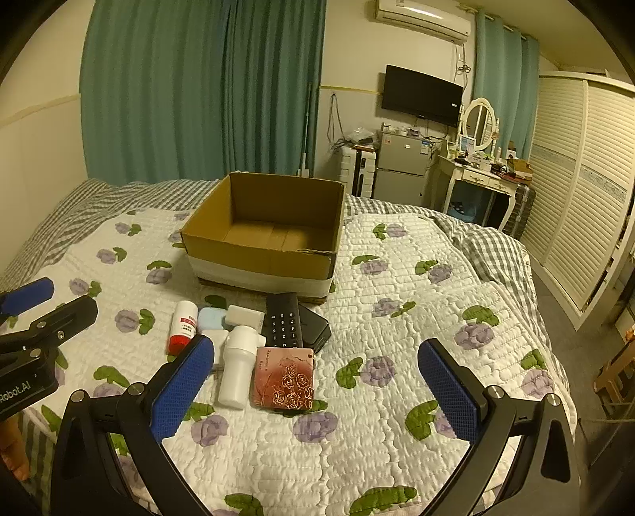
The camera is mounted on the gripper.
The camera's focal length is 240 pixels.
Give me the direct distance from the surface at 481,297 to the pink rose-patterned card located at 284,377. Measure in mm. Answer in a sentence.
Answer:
I'd say 267 mm.
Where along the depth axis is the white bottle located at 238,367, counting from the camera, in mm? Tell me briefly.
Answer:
258 mm or so.
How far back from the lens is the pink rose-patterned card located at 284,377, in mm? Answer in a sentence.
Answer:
I'd estimate 253 mm.
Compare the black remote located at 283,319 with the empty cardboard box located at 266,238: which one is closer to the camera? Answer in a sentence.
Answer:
It looks like the black remote is nearer.
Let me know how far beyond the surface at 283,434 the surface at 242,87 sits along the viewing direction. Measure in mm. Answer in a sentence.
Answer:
My estimate is 1578 mm.
